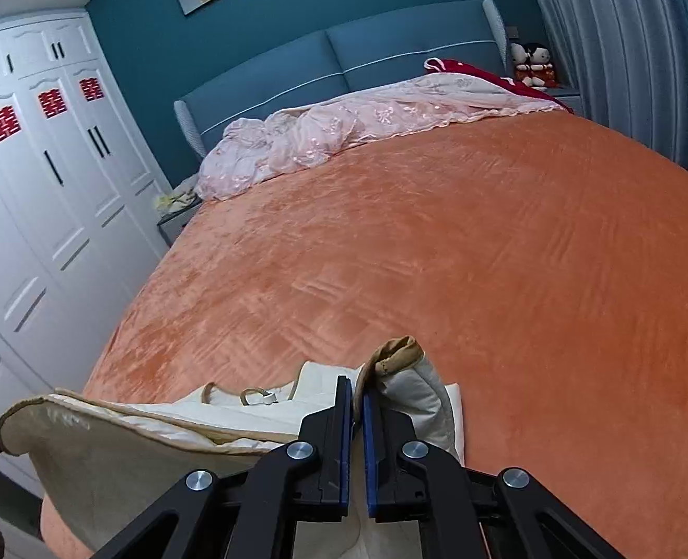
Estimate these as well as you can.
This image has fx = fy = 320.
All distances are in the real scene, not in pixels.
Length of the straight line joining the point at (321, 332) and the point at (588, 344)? 0.40 m
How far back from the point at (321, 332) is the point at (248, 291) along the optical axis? 0.18 m
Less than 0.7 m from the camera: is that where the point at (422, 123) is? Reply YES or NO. NO
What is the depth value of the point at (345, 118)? 1.25 m
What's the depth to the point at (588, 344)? 0.31 m
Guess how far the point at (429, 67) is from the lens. 1.32 m
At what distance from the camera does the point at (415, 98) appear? 1.21 m
